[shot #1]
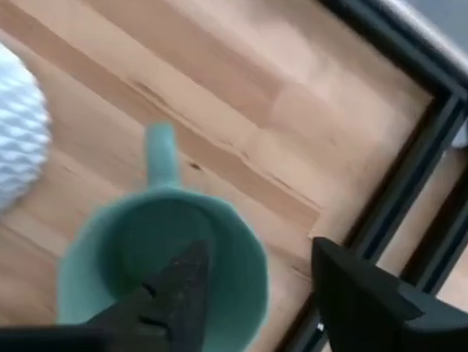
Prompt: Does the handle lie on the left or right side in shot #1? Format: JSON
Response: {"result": "left"}

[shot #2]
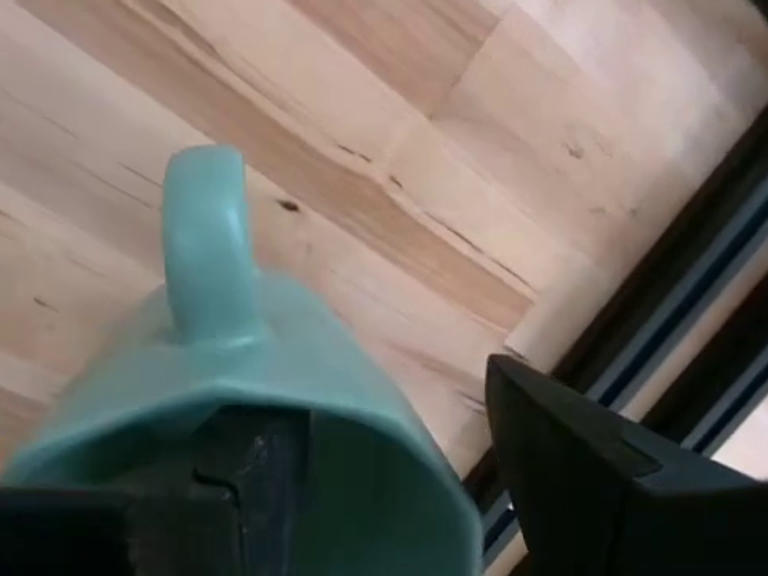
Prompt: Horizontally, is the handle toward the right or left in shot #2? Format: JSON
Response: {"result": "left"}

